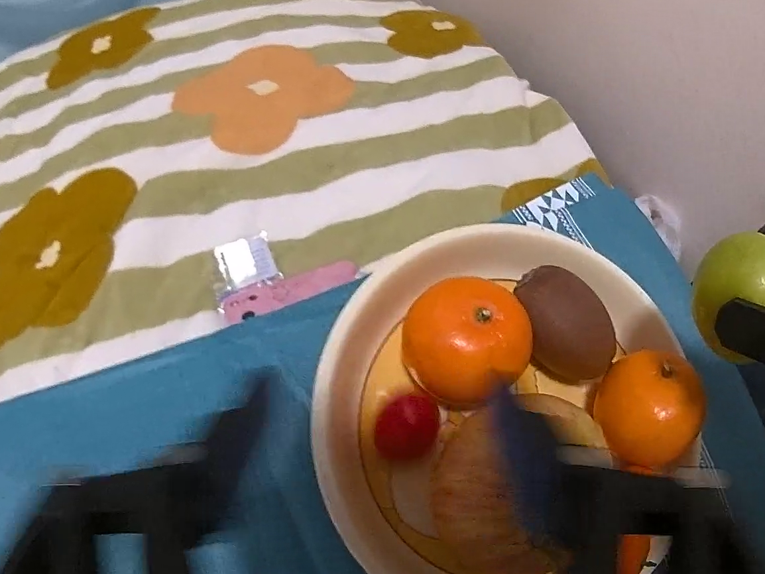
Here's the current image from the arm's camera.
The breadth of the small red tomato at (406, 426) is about 0.028 meters.
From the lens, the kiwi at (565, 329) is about 0.177 meters away.
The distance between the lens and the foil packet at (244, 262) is 0.430 meters.
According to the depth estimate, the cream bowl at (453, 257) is 0.204 meters from the camera.
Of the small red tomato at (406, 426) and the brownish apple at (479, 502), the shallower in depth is the brownish apple.
